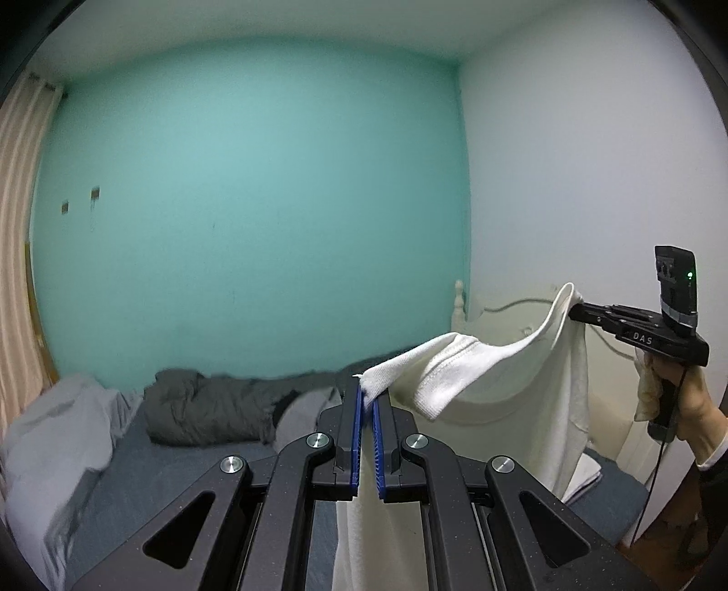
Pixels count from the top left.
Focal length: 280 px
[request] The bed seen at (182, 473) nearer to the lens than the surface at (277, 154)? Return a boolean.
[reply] true
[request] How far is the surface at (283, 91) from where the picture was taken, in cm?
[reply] Looks like 116.0 centimeters.
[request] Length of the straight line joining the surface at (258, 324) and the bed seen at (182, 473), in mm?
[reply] It comes to 834 millimeters.
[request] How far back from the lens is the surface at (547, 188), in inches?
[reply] Somewhere near 41.1 inches.
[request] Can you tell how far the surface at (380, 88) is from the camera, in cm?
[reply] Somewhere near 133.0 centimeters.
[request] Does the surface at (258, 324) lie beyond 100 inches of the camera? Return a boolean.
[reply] false
